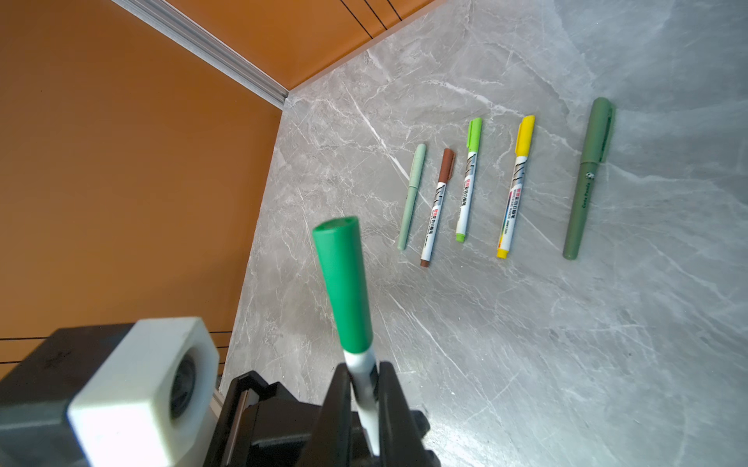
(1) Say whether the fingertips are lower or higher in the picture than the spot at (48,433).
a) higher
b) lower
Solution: a
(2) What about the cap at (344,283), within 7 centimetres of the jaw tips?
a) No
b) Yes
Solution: b
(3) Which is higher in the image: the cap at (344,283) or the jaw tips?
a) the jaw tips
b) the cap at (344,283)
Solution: b
